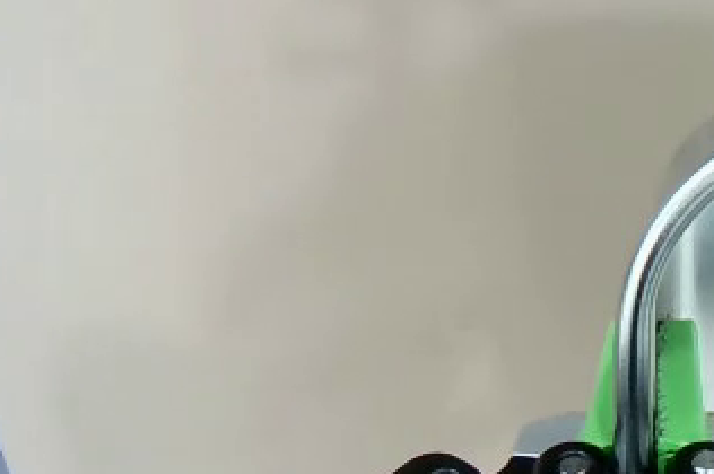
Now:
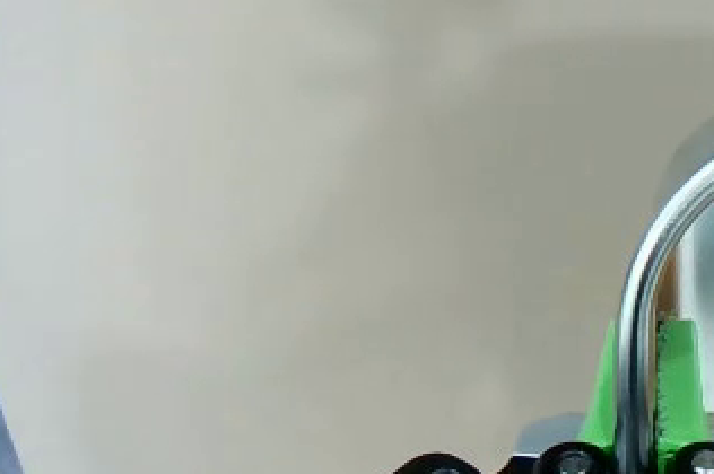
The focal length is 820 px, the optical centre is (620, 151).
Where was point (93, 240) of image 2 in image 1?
[82, 258]
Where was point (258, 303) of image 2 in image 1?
[250, 324]
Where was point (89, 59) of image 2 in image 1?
[76, 75]
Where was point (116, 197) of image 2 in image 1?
[105, 215]
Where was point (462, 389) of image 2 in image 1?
[456, 411]
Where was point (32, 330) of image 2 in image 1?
[22, 346]
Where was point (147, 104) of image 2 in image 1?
[136, 122]
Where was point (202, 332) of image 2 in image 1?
[193, 352]
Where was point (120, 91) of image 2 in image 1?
[109, 108]
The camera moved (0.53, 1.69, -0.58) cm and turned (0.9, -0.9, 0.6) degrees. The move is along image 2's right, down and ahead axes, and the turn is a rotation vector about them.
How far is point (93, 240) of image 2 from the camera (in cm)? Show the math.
Same point in image 1: (82, 258)
Lens distortion: too large to triangulate
Estimated depth ≈ 36.1 cm
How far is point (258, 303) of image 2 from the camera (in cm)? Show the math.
Same point in image 1: (250, 324)
Lens distortion: too large to triangulate
Estimated depth ≈ 37.1 cm
